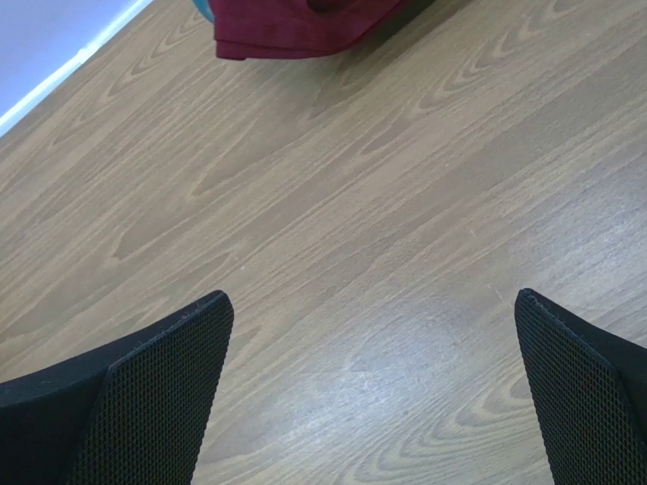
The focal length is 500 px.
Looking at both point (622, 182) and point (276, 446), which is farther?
point (276, 446)

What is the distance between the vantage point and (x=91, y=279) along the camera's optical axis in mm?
522

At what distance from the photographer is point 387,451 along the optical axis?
34.6cm

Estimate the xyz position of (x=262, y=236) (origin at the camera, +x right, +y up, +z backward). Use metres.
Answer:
(-0.049, 0.005, -0.428)

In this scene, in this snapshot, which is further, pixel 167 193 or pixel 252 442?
pixel 167 193

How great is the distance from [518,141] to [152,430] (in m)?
0.304

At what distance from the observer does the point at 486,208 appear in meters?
0.337

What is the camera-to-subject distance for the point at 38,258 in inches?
22.31

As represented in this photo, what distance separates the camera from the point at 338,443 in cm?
36.5

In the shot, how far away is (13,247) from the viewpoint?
59.2 cm

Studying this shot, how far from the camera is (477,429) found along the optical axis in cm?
31.7

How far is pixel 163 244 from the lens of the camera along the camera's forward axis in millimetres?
482

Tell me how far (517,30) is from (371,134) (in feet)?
0.437

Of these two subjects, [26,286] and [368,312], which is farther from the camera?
[26,286]

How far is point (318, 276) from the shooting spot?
39.5 centimetres

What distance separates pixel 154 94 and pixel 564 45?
391 mm

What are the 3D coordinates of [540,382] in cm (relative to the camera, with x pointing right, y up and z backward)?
(5.6, -3.6, -12.1)

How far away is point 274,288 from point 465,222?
0.166m

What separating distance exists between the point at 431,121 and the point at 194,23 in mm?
287

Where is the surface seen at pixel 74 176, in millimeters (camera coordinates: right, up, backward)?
(-262, 71, -562)

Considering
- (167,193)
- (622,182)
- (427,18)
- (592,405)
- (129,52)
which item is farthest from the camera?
(129,52)

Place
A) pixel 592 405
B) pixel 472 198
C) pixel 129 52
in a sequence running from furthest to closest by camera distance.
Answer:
pixel 129 52
pixel 472 198
pixel 592 405

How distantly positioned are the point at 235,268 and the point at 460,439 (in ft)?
0.752
